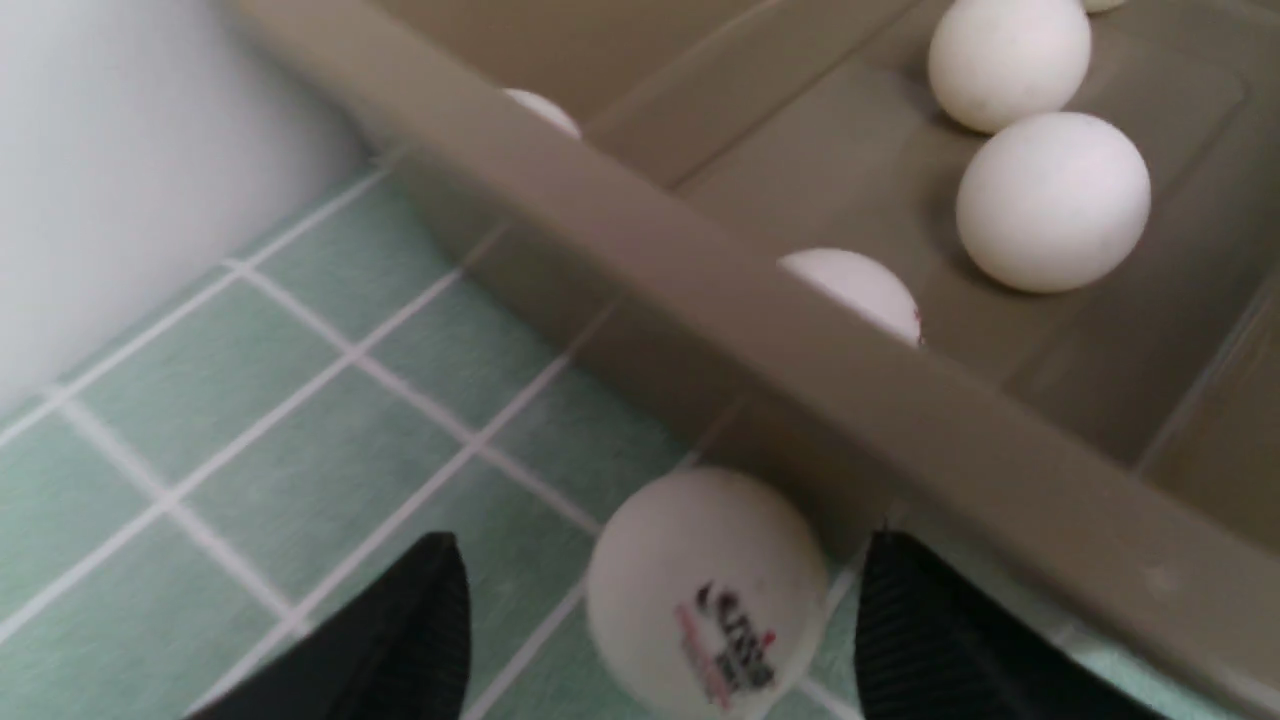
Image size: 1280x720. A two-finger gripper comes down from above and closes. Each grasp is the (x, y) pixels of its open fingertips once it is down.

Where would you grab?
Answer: [[866, 179], [1221, 281]]

